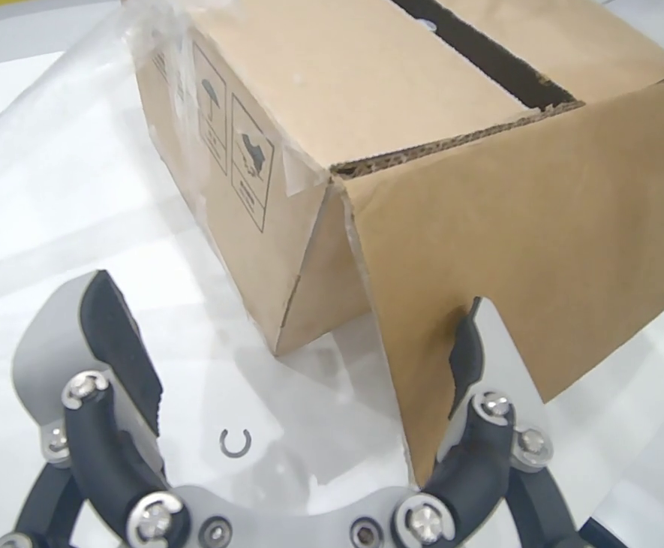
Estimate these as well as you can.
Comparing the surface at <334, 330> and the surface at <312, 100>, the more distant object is the surface at <334, 330>.
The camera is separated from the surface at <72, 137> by 11.7 in.
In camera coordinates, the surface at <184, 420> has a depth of 8.1 in.
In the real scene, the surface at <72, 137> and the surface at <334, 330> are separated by 11.4 in, point to point.
